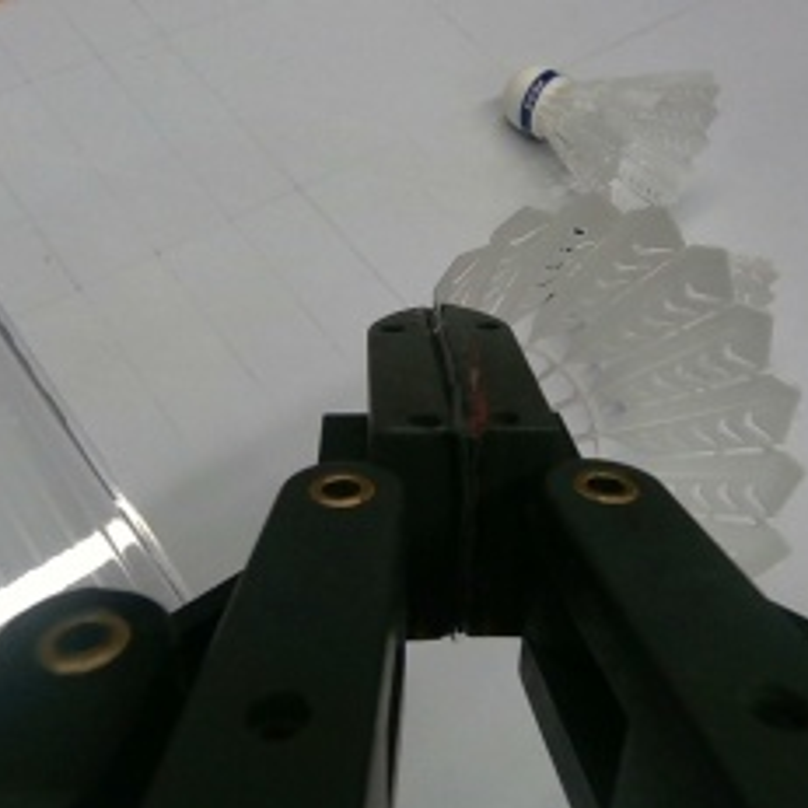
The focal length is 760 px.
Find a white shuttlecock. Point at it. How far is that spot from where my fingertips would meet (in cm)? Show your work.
Where the fingertips would meet: at (426, 387), depth ~ 10.8 cm
White shuttlecock: at (620, 127), depth ~ 26.5 cm
Ahead = object depth - fingertip depth = 26.5 - 10.8 = 15.7 cm
Right of the fingertips ~ 7.5 cm
Down from the fingertips ~ -9.8 cm
Distance = sqrt(ahead**2 + right**2 + down**2) = sqrt(15.7**2 + 7.5**2 + (-9.8)**2) = 20.0 cm
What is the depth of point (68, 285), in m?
0.259
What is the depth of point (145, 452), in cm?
23.3
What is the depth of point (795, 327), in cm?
29.1
